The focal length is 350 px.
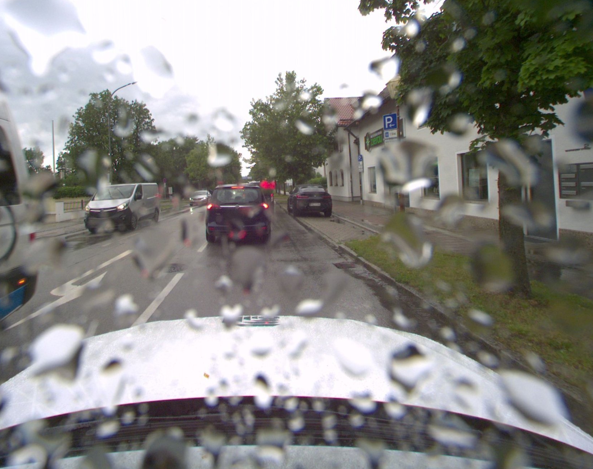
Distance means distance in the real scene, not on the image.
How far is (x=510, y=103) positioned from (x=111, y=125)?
3190 cm

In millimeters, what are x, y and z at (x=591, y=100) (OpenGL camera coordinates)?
(5683, 2643, -7485)

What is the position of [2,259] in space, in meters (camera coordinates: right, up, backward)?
(-2.58, -0.23, -2.76)

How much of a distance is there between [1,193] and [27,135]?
92 cm

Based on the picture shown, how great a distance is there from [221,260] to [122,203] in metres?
6.96

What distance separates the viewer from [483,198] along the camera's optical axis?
11835 millimetres

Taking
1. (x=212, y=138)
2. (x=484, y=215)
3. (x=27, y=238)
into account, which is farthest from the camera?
(x=212, y=138)

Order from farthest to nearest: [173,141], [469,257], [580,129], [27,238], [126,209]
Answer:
[173,141] > [126,209] > [580,129] > [469,257] > [27,238]

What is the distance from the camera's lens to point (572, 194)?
27.6 ft

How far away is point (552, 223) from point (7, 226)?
1074 centimetres

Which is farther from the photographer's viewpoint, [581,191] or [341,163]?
[341,163]

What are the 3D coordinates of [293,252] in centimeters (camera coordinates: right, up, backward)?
(-14, -39, -823)

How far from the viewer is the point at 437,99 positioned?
554 centimetres

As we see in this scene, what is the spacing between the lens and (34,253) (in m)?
3.19

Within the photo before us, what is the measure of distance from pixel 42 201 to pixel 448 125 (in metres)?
6.07

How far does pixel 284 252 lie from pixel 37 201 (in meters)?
5.71

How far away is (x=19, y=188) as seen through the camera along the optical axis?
2.85 metres

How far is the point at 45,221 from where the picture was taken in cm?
338

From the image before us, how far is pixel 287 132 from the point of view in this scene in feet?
105

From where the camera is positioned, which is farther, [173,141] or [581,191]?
[173,141]

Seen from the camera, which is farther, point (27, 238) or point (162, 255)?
point (162, 255)

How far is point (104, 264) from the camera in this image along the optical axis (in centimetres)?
687

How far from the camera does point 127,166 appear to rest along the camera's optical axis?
2923 cm
